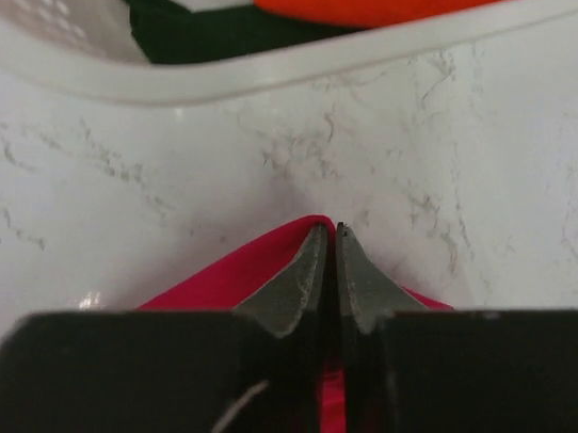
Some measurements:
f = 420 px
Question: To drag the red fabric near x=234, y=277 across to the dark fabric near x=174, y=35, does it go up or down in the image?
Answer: up

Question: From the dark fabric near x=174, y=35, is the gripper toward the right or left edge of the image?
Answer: right

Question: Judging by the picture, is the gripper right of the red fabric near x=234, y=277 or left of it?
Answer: right

